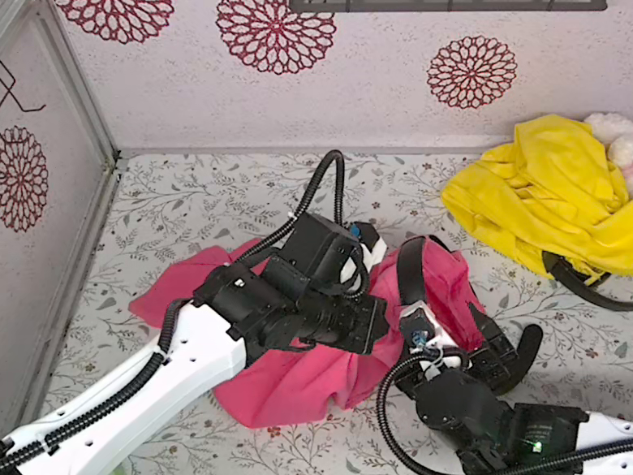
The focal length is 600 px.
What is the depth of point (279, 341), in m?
0.557
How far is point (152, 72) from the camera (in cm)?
112.3
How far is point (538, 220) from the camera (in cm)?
102.1
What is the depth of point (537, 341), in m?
0.944
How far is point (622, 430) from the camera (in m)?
0.534
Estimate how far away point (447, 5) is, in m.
0.892
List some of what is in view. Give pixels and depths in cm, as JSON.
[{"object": "white pink plush toy", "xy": [628, 145], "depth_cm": 102.6}]
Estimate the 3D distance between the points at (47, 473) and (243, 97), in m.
0.851
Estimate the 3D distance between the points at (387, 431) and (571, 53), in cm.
78.7
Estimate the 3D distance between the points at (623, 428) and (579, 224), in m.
0.502
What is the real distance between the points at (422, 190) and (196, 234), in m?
0.431
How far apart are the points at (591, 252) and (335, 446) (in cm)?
50.3
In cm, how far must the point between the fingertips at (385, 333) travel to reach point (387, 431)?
15.4
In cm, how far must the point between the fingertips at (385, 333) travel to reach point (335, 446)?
22.0
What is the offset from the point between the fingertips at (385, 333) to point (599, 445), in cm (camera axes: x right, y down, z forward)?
18.2, 5.2, -22.8
